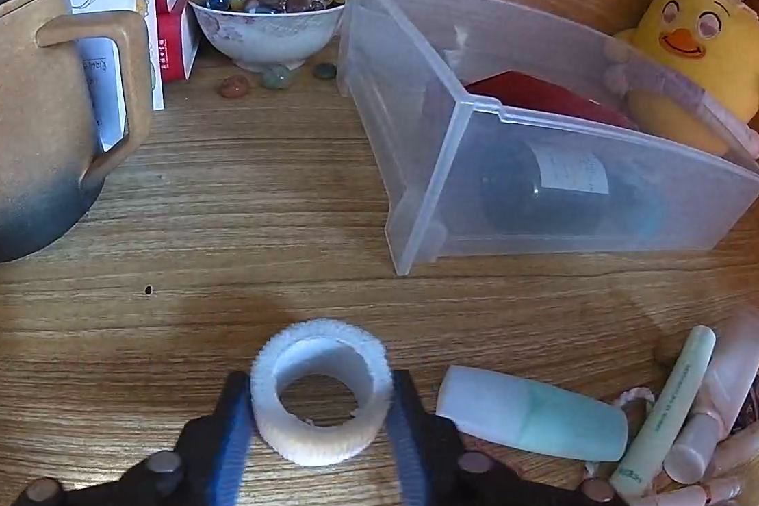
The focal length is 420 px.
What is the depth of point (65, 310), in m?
0.14
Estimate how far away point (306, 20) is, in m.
0.21
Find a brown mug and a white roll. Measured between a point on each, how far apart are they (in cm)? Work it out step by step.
Brown mug: pixel (26, 129), depth ≈ 11.3 cm
White roll: pixel (334, 348), depth ≈ 12.2 cm
Difference across the image ≈ 12.8 cm
Depth difference = 12.2 - 11.3 = 0.9 cm
Distance = √(difference across the image² + depth difference²) = √(12.8² + 0.9²) = 12.8 cm
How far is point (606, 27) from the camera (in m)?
0.30
